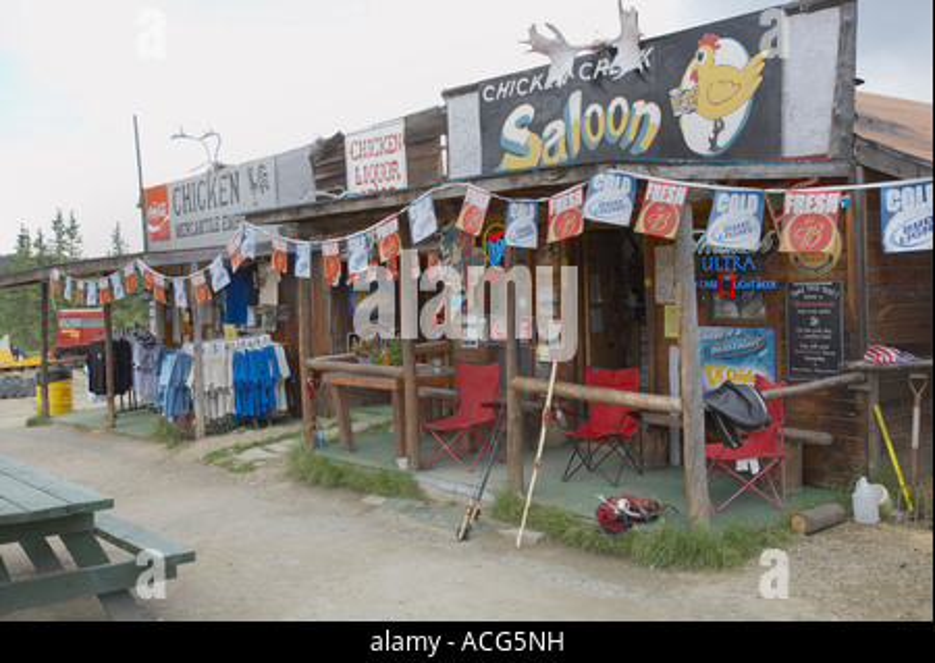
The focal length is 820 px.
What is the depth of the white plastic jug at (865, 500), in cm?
578.1
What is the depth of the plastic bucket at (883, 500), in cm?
590.0
